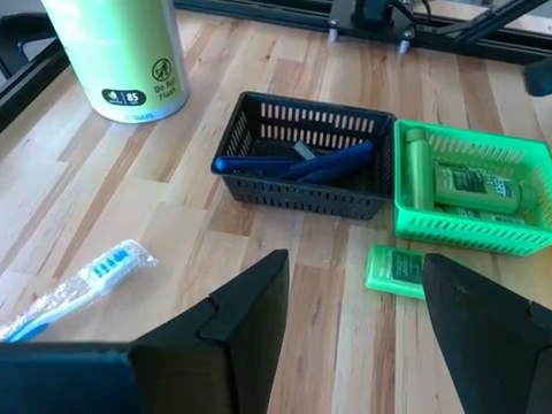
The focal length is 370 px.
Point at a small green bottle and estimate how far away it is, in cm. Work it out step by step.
Pixel: (395, 270)
Opposite edges: (393, 292), (401, 249)
Apparent span = √((401 - 393)² + (292 - 249)²) = 44 px
True span ≈ 3.6 cm
Distance = focal length · true span / apparent span = 370 · 3.6 / 44 = 30.3 cm
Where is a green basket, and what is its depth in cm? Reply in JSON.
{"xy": [518, 156], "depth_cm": 37.8}
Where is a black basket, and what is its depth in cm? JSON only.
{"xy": [274, 121], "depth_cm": 39.2}
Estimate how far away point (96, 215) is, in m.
0.335
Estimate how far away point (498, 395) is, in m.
0.070
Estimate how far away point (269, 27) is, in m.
0.568
